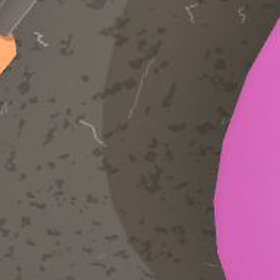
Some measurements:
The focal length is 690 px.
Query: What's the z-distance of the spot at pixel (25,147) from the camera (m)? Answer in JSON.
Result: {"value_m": 0.228}
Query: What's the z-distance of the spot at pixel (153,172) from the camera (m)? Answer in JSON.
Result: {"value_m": 0.245}
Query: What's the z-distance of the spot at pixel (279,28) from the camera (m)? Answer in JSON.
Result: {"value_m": 0.194}
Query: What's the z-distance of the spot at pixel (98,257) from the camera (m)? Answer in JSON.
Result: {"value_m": 0.264}
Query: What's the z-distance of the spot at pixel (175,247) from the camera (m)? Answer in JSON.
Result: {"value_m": 0.268}
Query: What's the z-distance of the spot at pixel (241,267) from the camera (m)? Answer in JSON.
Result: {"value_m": 0.249}
